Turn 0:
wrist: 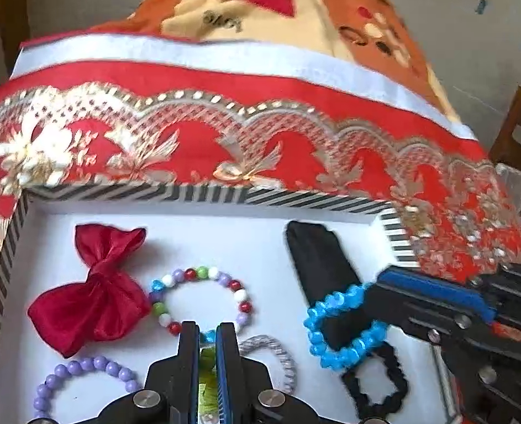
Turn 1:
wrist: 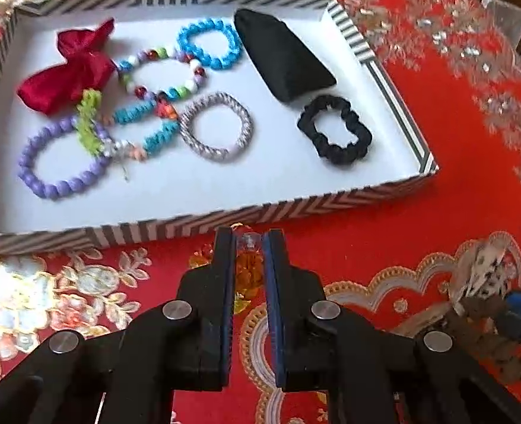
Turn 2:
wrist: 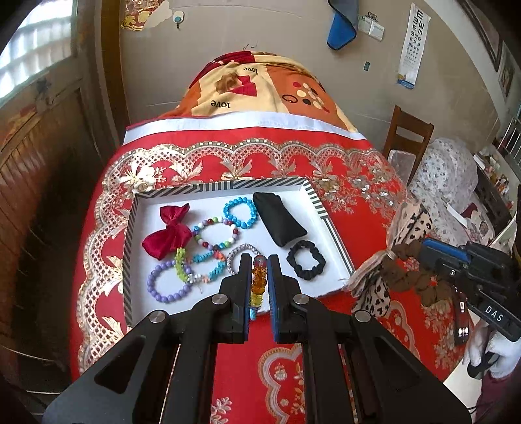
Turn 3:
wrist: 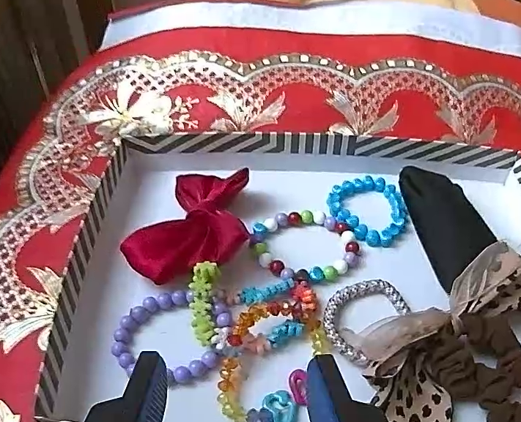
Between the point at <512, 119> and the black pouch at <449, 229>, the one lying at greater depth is the point at <512, 119>.
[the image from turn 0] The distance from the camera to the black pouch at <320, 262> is 25.5 centimeters.
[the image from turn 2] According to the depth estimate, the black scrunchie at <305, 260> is 31.4 centimeters from the camera.
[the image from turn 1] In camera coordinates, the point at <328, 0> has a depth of 33.8 centimeters.
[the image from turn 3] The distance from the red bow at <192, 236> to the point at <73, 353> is 10.2 centimeters.
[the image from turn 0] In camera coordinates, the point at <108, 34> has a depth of 33.3 centimeters.
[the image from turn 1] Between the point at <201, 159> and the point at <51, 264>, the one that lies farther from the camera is the point at <201, 159>.
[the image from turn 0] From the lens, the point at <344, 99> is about 40.8 centimeters away.
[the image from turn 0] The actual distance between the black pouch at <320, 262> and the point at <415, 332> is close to 13.4 centimeters.
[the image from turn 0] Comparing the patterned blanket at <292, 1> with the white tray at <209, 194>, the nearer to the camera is the white tray.
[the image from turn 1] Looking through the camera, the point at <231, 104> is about 28.0 centimeters away.
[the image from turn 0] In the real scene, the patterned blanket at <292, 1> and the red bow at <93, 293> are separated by 46.9 centimeters, point to point.
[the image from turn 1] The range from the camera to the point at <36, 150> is 22.6 centimeters.
